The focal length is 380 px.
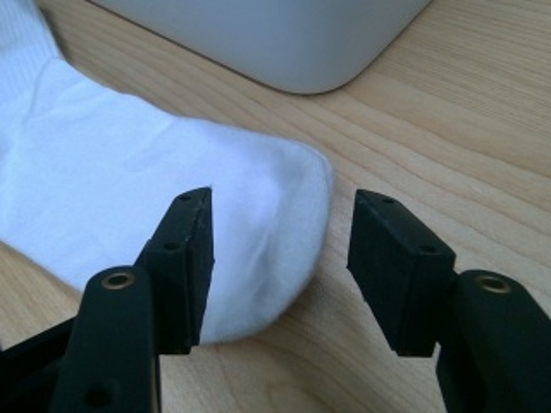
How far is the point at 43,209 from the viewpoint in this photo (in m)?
0.15

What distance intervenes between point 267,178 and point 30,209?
99 millimetres

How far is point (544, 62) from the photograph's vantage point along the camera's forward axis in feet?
0.54

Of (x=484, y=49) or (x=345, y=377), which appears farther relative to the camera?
(x=484, y=49)

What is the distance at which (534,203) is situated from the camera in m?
0.13

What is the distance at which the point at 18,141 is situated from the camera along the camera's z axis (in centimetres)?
16.7

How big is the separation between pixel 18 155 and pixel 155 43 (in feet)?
0.30

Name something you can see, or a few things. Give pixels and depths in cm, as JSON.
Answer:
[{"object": "white sock", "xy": [102, 198], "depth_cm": 14.9}]

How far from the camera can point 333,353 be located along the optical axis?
0.379 feet

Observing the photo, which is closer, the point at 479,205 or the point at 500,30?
the point at 479,205

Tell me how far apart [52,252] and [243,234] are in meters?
0.07

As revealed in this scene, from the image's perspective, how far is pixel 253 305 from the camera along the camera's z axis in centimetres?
12.1

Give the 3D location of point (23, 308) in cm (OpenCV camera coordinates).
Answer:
(-9.2, 3.8, 13.1)

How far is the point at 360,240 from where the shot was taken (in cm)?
9.3

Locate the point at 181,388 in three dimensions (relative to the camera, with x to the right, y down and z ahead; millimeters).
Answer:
(-29, 56, 114)

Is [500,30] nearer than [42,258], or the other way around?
[42,258]

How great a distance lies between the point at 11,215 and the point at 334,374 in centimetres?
13.9

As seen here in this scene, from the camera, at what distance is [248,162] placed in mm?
147
